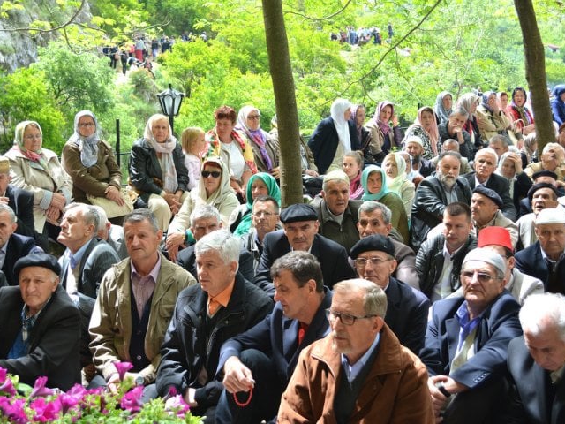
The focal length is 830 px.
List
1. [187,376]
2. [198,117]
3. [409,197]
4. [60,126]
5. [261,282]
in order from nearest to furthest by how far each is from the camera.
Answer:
[187,376]
[261,282]
[409,197]
[60,126]
[198,117]

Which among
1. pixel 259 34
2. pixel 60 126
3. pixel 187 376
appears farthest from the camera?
pixel 259 34

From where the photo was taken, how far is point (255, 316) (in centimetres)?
571

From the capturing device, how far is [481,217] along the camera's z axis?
7.78 metres

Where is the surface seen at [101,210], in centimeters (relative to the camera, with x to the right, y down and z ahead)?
(-165, -1, 756)

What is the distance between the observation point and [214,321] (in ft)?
18.6

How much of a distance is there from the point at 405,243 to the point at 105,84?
15721 millimetres

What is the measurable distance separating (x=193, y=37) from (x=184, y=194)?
2307 centimetres

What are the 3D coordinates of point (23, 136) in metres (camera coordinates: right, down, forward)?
(-2.94, -0.86, 9.43)

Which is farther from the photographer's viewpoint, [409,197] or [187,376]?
[409,197]

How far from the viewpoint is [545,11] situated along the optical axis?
18.1m

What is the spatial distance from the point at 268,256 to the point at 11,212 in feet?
7.92

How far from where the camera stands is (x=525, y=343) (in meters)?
4.72

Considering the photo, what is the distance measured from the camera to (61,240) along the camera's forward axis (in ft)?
23.0

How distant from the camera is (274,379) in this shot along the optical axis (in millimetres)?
5450

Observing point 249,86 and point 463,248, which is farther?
point 249,86

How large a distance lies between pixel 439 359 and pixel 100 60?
62.8ft

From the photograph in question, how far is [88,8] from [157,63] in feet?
12.6

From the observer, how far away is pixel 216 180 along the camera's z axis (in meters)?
8.86

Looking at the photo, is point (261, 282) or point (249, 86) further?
point (249, 86)

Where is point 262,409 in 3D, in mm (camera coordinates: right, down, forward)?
(-130, 1289, 5407)

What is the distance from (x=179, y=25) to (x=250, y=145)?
32.1 m
